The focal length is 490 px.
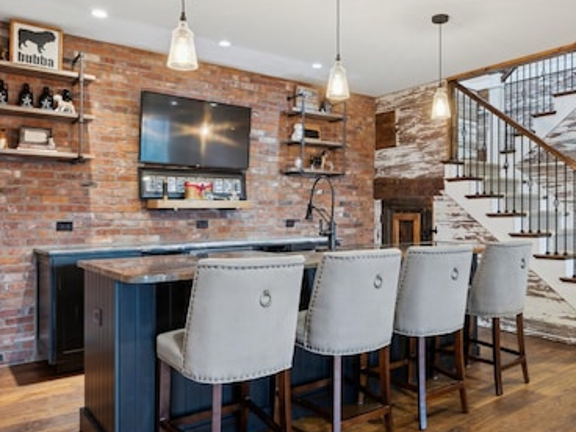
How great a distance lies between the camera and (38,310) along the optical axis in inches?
163

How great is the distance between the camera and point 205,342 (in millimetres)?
1958

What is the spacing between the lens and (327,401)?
2.93 metres

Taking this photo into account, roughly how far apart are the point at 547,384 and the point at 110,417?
2.74 metres

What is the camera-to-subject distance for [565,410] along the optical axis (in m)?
2.79

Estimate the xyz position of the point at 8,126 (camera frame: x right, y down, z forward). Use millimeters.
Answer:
(-2194, -716, 4150)

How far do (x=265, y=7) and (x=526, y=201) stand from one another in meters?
3.50

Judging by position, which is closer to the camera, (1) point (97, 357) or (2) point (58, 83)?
(1) point (97, 357)

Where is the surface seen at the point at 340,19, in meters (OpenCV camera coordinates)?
(0.42, -1.53, 3.81)

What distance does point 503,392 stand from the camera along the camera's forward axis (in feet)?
10.2

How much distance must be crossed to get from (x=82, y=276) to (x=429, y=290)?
262 cm

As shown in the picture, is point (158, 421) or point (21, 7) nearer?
point (158, 421)

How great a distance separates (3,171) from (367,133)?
12.8 ft

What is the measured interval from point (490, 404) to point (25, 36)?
14.1ft

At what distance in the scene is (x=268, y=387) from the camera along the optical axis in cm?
273

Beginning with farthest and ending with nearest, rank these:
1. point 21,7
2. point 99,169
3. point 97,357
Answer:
point 99,169 → point 21,7 → point 97,357

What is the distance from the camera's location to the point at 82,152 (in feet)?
14.4

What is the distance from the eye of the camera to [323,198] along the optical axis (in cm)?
588

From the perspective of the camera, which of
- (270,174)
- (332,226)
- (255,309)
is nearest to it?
(255,309)

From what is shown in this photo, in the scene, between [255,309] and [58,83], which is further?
[58,83]

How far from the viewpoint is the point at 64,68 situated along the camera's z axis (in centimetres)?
435

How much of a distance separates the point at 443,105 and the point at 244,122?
2.19 metres

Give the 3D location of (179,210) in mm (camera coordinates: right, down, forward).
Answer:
(-1035, -55, 4921)
